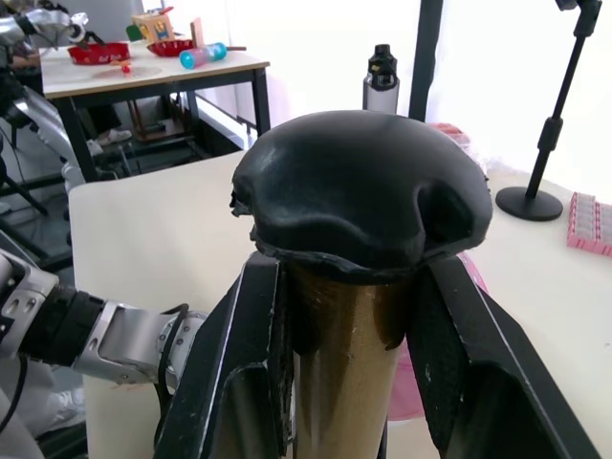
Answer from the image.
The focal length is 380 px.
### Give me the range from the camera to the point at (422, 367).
76 mm

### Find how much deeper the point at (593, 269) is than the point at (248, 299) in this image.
418 mm

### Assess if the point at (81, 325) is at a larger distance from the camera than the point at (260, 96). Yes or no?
No

